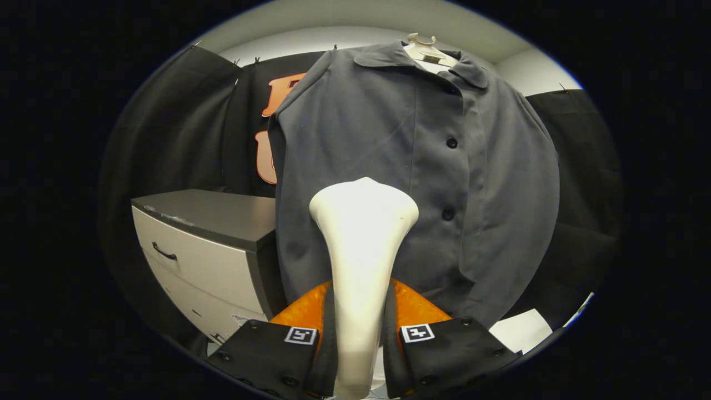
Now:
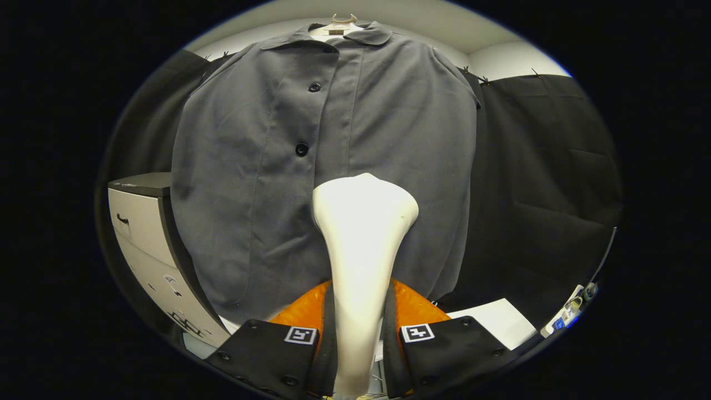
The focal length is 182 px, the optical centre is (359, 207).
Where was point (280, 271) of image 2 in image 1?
hidden
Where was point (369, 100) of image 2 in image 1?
[496, 162]
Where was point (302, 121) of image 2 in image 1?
[447, 180]
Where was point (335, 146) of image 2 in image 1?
[473, 207]
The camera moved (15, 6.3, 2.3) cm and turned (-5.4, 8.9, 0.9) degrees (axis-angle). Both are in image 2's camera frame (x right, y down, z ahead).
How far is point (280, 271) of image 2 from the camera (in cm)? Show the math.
Same point in image 1: hidden, so can't triangulate
Estimated depth ≈ 19.5 cm
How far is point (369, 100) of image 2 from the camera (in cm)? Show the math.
Same point in image 1: (496, 162)
Lens distortion: too large to triangulate
Estimated depth ≈ 19.8 cm
